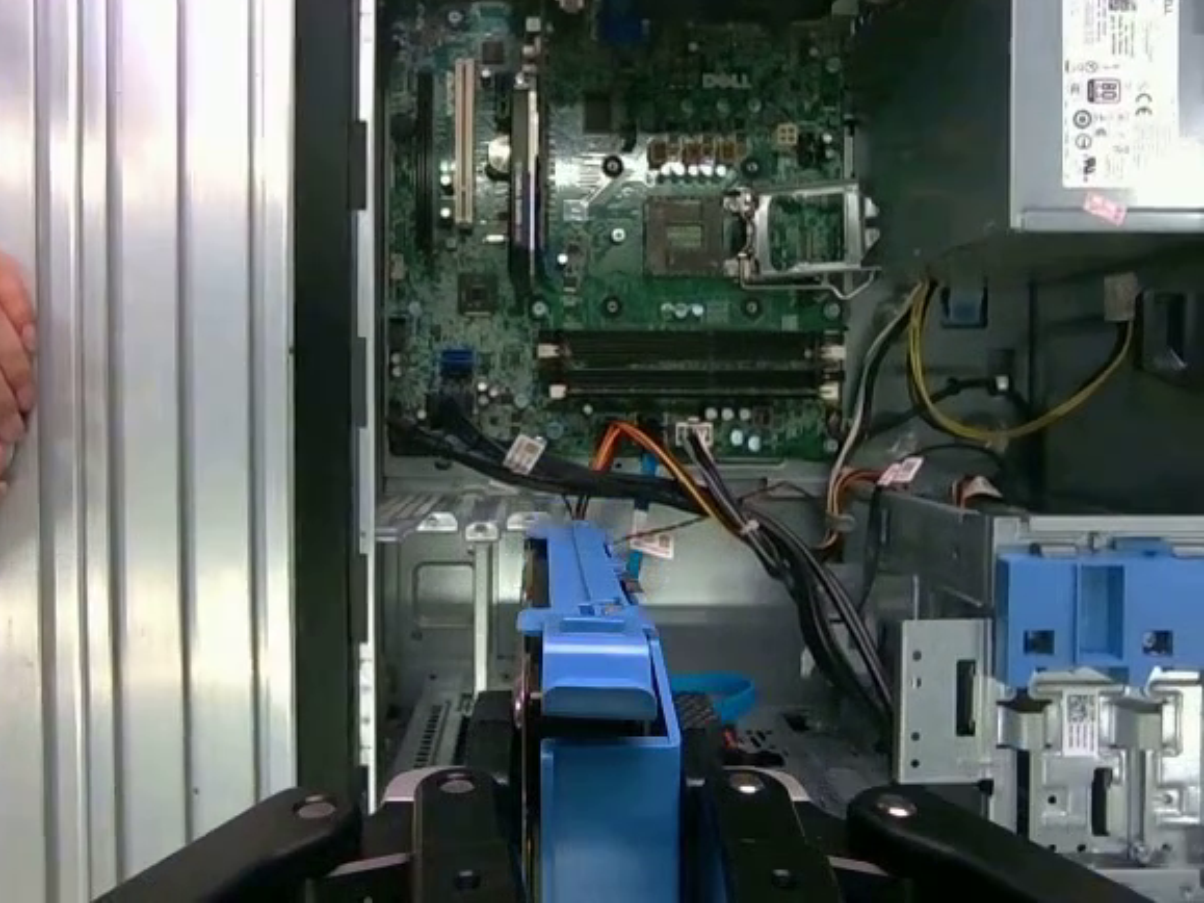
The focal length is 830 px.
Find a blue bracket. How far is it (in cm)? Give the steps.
Position in the image: (1113, 610)
Endpoints: (1098, 552), (1098, 671)
Apparent span = 671 − 552 = 119 px
True span ≈ 4.2 cm
Depth = focal length × true span / apparent span = 830 × 4.2 / 119 = 29.3 cm
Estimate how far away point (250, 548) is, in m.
0.46
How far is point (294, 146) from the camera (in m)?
0.28
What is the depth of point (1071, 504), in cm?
40.7
